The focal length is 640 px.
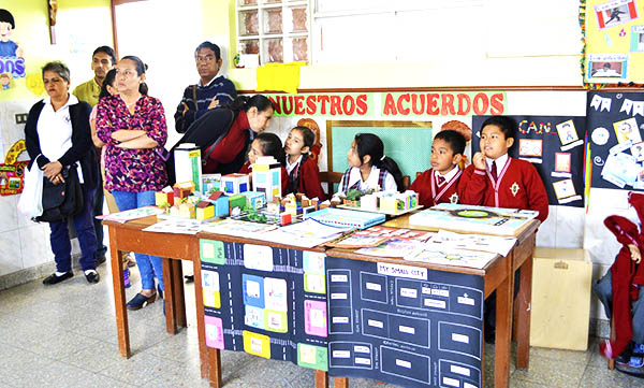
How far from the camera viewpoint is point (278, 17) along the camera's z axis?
14.6 ft

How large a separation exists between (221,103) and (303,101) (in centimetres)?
65

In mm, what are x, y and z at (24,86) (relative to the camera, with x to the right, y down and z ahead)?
(-2229, -803, 4762)

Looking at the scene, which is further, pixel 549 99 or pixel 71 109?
pixel 71 109

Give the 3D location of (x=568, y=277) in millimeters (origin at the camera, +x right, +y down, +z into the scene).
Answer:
(1307, 444, 3375)

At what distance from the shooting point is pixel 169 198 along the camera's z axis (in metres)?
3.45

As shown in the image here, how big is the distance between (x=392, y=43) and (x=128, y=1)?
97.6 inches

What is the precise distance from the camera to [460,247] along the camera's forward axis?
2576 millimetres

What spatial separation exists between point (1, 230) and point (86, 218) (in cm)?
60

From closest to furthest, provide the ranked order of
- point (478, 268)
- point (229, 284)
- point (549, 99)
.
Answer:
point (478, 268), point (229, 284), point (549, 99)

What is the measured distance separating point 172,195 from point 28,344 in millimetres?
1279

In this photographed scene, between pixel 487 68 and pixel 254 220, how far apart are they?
64.4 inches

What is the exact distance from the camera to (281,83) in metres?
4.37

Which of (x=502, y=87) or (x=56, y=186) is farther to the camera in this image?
(x=56, y=186)

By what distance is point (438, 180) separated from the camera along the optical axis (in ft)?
12.5

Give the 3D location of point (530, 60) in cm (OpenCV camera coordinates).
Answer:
(116, -74, 354)

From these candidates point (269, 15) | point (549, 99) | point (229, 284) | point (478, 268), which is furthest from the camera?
point (269, 15)

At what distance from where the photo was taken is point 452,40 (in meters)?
3.89

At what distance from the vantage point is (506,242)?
2.61 metres

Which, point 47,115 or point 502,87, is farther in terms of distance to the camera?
point 47,115

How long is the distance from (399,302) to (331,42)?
229cm

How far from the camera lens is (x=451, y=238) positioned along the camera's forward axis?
271cm

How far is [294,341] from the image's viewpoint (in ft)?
9.25
